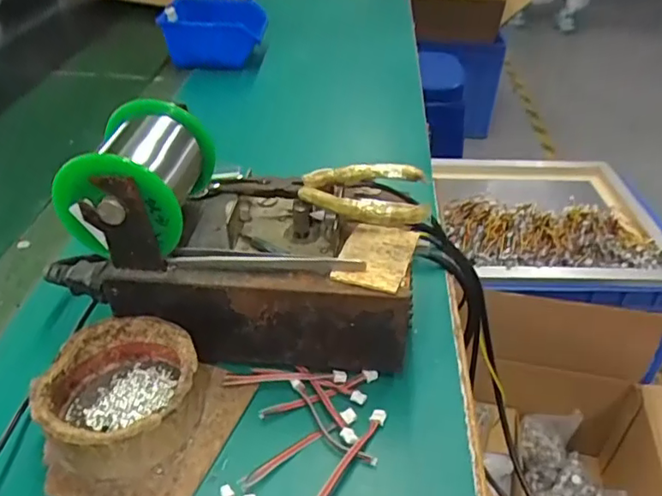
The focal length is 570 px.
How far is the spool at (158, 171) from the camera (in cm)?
34.0
